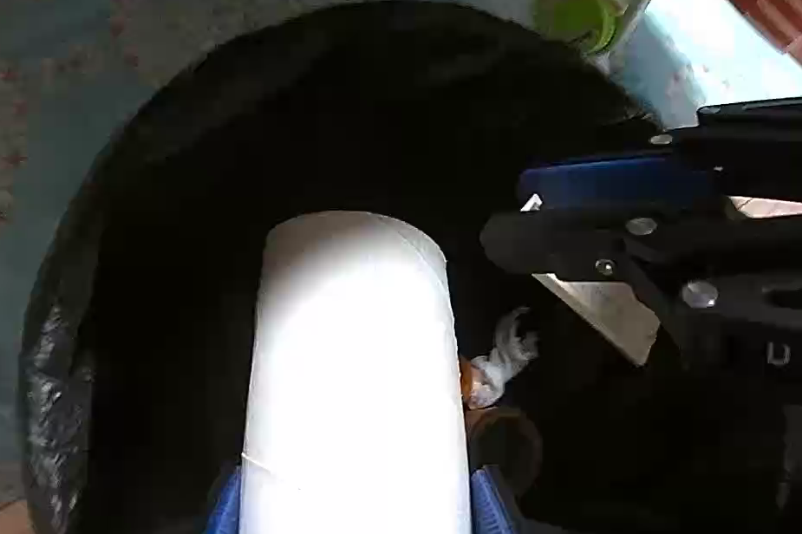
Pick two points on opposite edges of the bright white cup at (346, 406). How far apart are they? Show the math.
Actual span: about 5.1 cm
Endpoints: (246, 406), (462, 406)
Apparent span = 462 - 246 = 216 px
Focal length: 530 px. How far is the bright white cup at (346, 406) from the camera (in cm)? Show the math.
Depth = focal length * actual span / apparent span = 530 * 5.1 / 216 = 12.5 cm
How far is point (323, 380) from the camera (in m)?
0.12
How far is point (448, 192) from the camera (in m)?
0.21
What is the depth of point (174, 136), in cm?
11.6
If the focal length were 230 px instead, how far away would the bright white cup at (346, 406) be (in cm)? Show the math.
Depth = focal length * actual span / apparent span = 230 * 5.1 / 216 = 5.4 cm
